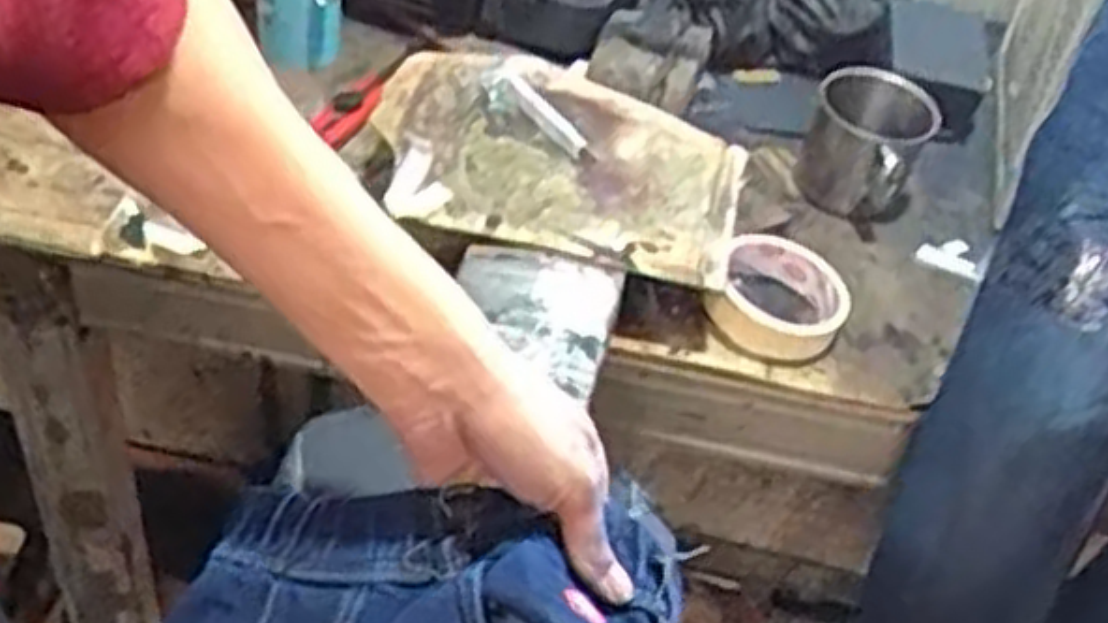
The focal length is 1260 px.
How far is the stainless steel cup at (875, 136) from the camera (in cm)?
90.2
